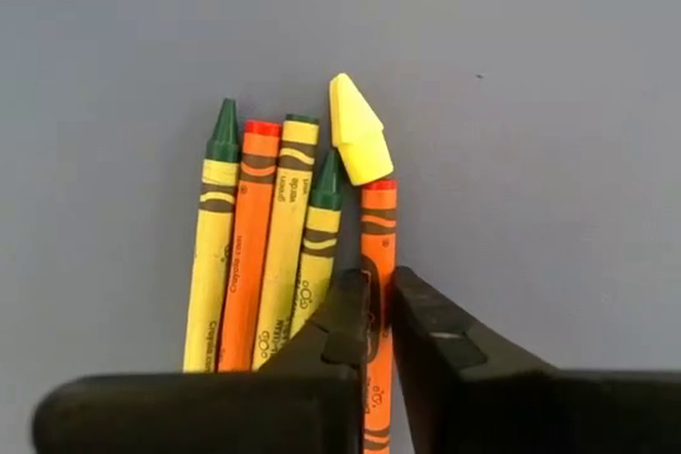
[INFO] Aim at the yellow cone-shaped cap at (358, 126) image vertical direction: Up
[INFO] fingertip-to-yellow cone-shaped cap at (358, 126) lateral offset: Left by 6 mm
